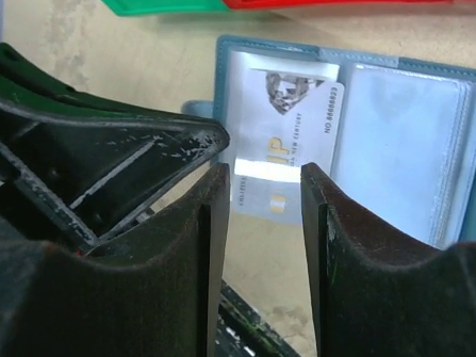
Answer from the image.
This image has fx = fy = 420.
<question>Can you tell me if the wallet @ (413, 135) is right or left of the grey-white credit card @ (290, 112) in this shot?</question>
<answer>right</answer>
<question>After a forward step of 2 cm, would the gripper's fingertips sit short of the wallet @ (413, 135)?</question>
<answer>yep</answer>
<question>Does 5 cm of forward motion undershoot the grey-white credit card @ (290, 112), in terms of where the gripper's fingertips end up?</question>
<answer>yep</answer>
